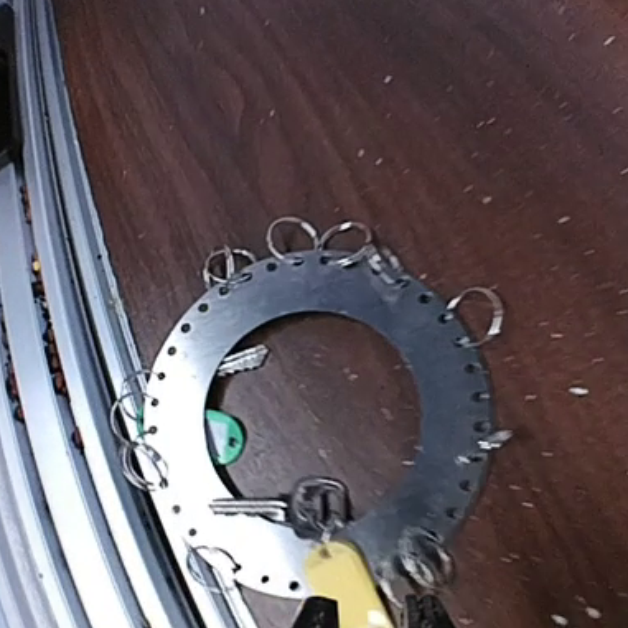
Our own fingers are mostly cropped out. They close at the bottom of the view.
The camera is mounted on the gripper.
### Could you tell me how far to the left or right the yellow tag located at (338, 572) is from the fingers (centimetres)? Tell me briefly.
Around 1.0 cm left.

### Tell me which way, left or right, the TCP should go for the silver key located at (249, 358). Tell me briefly.
Left.

### How far past the fingertips, in the pointing direction, is the silver key located at (249, 358) (centimetres)? Tell me briefly.
Around 14.0 cm to go.

### Are my finger tips less than 10 cm off from the green-tagged key located at (224, 427)? Return a boolean.
False

### From the fingertips, how far forward (along the gripper axis) is the yellow tag located at (338, 572) (centimetres)? Tell me briefly.
7.7 cm more.

